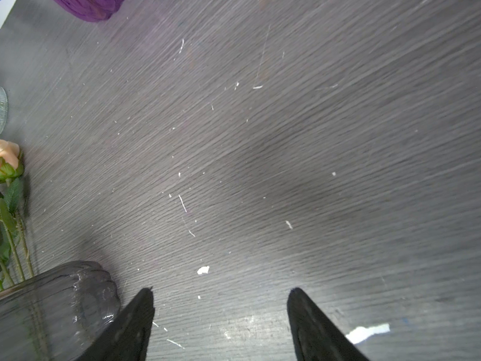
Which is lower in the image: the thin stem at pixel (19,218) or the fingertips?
In the image, the fingertips appear lower than the thin stem at pixel (19,218).
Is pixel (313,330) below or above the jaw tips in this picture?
In the picture, pixel (313,330) is below the jaw tips.
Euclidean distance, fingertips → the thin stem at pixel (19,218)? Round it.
From the fingertips, the distance to the thin stem at pixel (19,218) comes to 38 cm.
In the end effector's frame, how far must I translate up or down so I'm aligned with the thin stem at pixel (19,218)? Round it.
The TCP, moving up or down in the gripper frame to center on the thin stem at pixel (19,218), needs to go 10 cm down.
